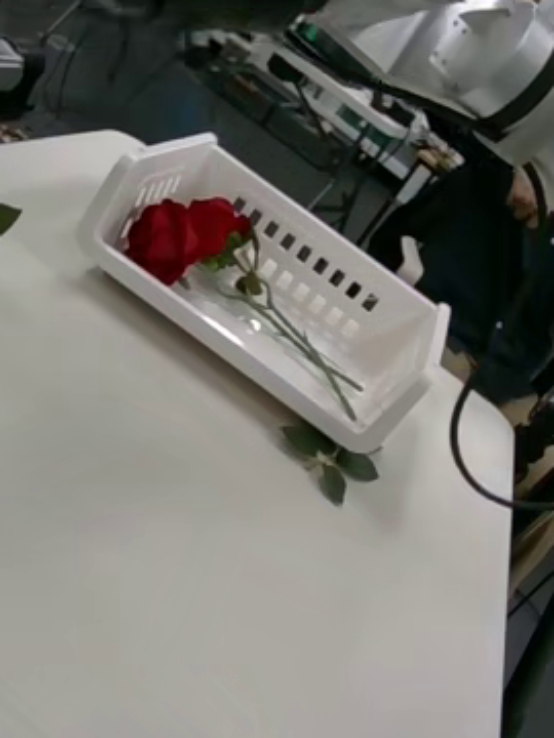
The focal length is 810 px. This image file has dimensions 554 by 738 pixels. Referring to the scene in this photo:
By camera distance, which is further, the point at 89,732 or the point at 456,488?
the point at 456,488

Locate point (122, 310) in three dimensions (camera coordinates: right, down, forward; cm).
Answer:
(-15.3, -5.7, 78.6)

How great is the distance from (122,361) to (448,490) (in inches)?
15.55

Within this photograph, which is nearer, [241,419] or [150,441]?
[150,441]

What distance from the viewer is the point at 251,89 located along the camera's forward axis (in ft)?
18.080

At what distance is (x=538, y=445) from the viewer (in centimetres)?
126.8

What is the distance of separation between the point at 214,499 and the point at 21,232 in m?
0.353

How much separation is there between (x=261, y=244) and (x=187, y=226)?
0.175 meters

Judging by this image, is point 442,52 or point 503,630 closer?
point 442,52

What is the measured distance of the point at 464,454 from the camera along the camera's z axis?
0.994 metres

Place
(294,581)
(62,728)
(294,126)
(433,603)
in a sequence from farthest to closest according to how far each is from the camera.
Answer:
(294,126) → (433,603) → (294,581) → (62,728)

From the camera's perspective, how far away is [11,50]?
2534 millimetres

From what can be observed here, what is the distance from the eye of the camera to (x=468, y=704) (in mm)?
618

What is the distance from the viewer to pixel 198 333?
0.783 metres

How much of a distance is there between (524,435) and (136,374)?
757mm

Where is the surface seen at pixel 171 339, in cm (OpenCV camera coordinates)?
(-10.6, -2.9, 79.9)

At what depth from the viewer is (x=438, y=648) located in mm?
651

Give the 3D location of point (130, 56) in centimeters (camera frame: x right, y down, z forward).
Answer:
(-86.7, -184.2, 474.7)

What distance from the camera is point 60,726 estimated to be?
1.331 ft

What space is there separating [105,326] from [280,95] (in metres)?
5.067

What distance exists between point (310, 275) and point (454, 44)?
0.571 metres

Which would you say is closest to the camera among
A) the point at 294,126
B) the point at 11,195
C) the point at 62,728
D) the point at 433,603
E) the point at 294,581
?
the point at 62,728

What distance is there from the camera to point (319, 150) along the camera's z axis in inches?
209.15
